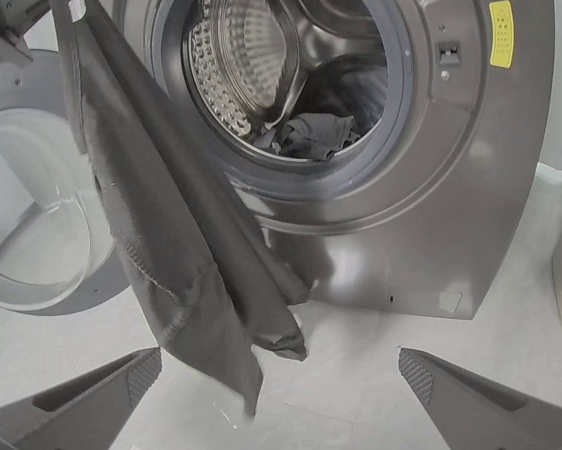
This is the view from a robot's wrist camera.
[request] How far is pixel column 461, row 101 from where the picture was taken?
(A) 19.2 cm
(B) 10.2 cm
[reply] (A)
[request] How far is pixel column 363, row 106 from where the picture was taken?
(A) 53.1 cm
(B) 101.9 cm
[reply] (A)
[request] How far is pixel column 62, row 276 from where the picture was taken?
(A) 69.9 cm
(B) 255.7 cm
(C) 133.7 cm
(D) 36.5 cm
[reply] (D)
[request] How far is pixel column 281, row 394 from where the picture was taken?
(A) 21.7 cm
(B) 44.0 cm
[reply] (B)
